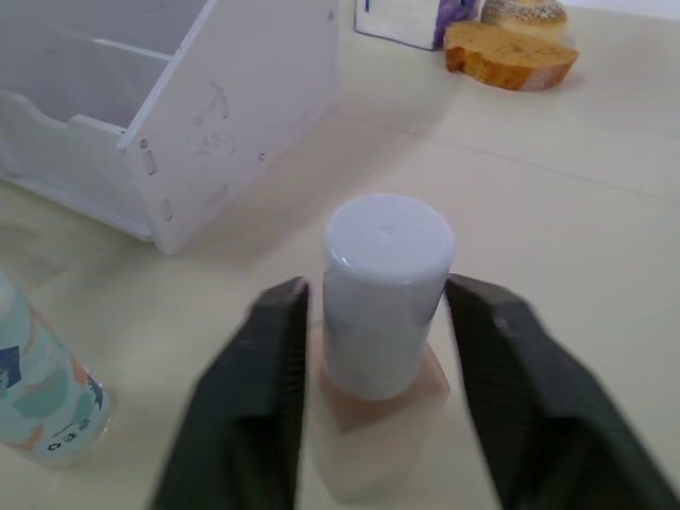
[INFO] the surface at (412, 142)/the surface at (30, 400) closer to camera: The surface at (30, 400).
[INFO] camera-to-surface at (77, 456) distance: 147 millimetres.
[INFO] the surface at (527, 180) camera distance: 275 millimetres.
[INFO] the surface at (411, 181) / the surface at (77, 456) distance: 221 millimetres.
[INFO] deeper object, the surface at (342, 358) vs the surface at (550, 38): The surface at (550, 38).
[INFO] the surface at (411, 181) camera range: 272 millimetres.
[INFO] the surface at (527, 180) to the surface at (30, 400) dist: 278 millimetres.
